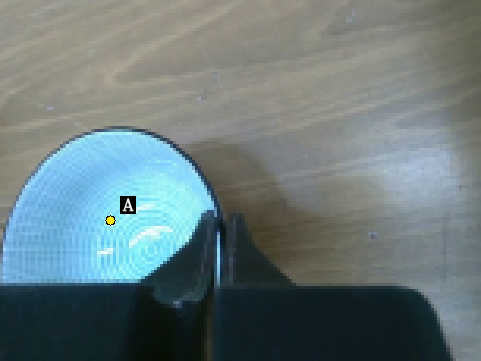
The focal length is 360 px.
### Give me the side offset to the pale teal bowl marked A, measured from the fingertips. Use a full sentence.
The left/right displacement of the pale teal bowl marked A relative to the tool tip is 6.2cm left.

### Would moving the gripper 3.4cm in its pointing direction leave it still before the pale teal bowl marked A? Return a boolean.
false

